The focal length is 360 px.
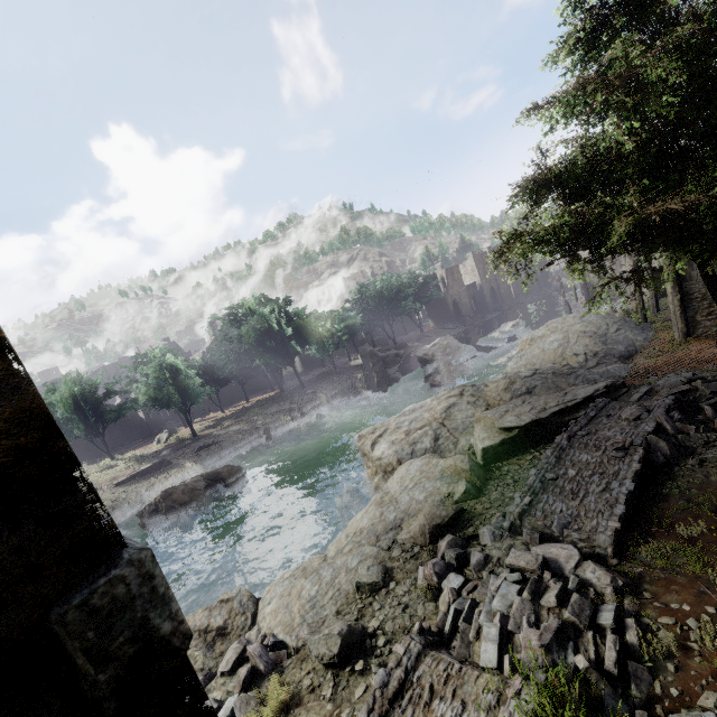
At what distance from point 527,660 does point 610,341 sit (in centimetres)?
1915

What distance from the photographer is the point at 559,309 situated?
5850 cm

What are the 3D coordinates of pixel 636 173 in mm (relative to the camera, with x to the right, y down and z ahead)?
(8142, -5422, 10484)

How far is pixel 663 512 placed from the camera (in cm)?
689

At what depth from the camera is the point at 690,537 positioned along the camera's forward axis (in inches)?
237

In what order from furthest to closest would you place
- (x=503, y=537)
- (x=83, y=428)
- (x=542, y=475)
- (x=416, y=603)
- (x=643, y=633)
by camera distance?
(x=83, y=428) > (x=542, y=475) > (x=503, y=537) > (x=416, y=603) > (x=643, y=633)

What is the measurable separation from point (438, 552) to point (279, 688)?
3.95 metres

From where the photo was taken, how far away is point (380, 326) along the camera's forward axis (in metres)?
57.4

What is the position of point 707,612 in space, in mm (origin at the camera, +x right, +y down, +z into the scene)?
(4628, 3365, 4754)

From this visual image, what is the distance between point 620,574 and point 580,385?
997 centimetres

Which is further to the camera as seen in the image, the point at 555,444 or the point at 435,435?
the point at 435,435

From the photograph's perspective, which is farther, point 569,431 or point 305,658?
point 569,431

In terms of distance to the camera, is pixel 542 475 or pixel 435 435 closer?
pixel 542 475

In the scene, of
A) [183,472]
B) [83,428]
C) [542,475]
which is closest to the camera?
[542,475]

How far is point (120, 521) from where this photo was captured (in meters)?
22.7

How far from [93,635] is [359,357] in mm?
49993

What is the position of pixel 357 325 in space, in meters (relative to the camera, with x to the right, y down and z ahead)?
(-0.08, -4.88, 52.91)

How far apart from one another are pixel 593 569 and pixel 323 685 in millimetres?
4958

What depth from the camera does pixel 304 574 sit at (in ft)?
31.2

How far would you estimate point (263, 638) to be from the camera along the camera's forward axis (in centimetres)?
826

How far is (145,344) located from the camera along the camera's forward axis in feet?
199

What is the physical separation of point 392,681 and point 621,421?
904cm

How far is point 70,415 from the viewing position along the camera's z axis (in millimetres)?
29688
